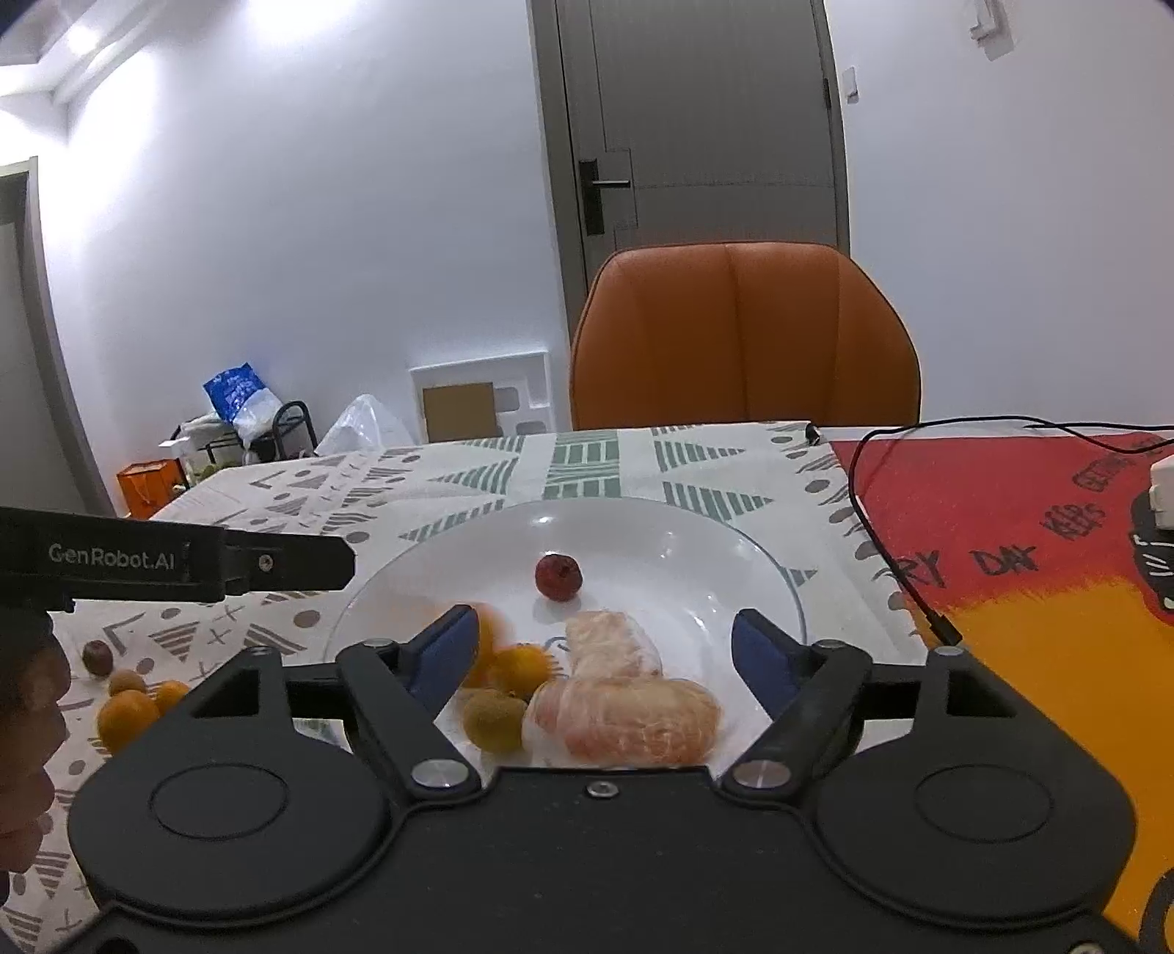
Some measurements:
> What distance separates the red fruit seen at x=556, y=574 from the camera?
Around 0.275 m
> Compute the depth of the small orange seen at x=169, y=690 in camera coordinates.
Around 0.208 m
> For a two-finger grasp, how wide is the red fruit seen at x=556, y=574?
Around 0.024 m
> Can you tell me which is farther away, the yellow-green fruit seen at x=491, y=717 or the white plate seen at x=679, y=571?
The white plate
